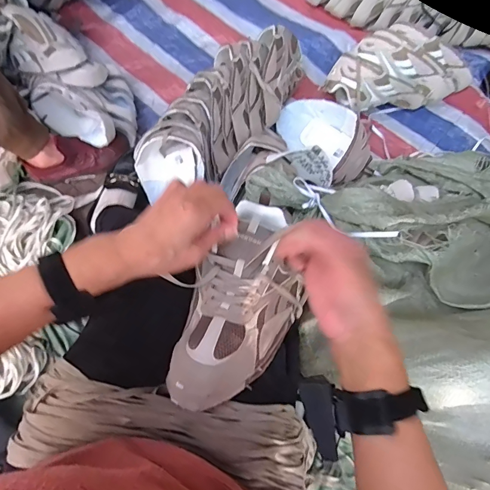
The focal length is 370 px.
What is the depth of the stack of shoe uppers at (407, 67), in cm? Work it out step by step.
Opposite edges: (328, 93), (449, 47)
Real span ≈ 30.3 cm
Apparent span = sqrt((449 - 328)^2 + (93 - 47)^2) = 129 px
Depth = focal length * real span / apparent span = 370 * 30.3 / 129 = 86.9 cm
